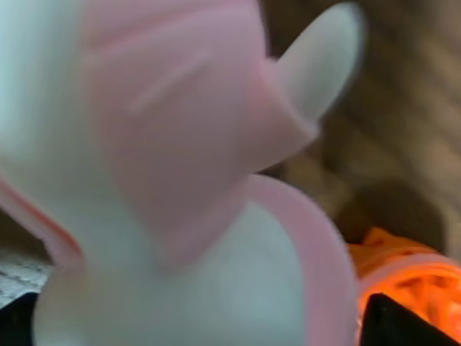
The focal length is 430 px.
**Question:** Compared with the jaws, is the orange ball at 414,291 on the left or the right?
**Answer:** right

